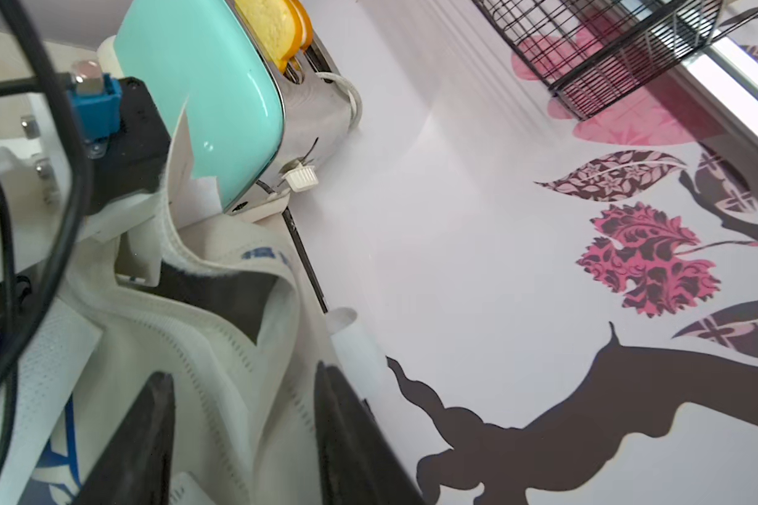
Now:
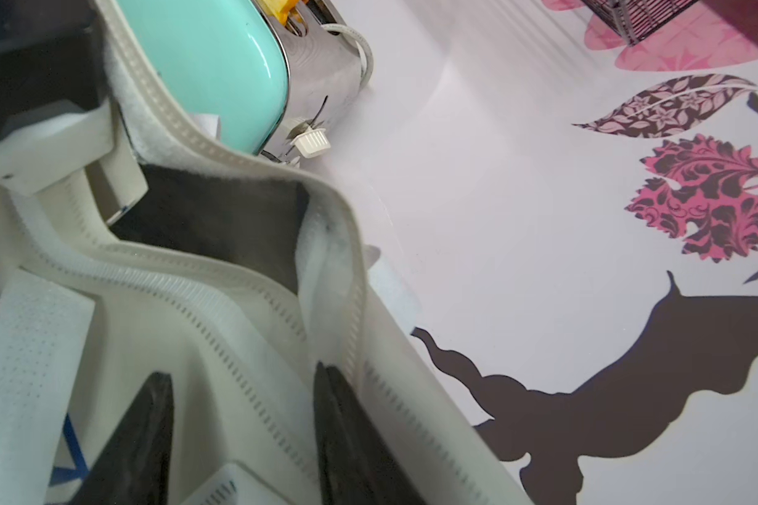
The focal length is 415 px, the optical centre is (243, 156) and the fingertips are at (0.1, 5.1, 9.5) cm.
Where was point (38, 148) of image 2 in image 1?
[121, 215]
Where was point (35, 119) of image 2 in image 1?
[122, 198]
